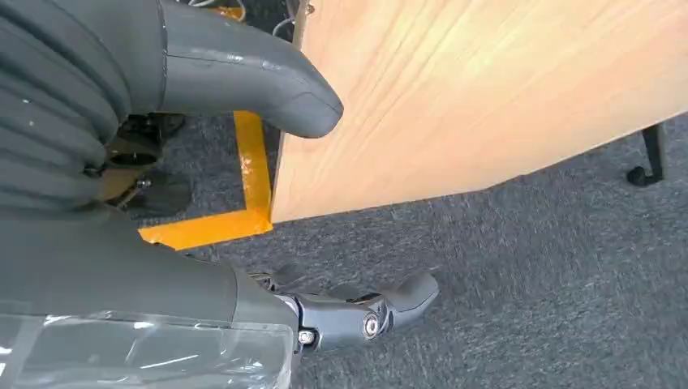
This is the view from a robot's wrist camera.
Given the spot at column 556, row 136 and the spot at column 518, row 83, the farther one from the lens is the spot at column 556, row 136.
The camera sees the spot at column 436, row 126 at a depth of 37.3 centimetres.
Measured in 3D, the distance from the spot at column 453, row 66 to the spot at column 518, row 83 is 8.6 centimetres.
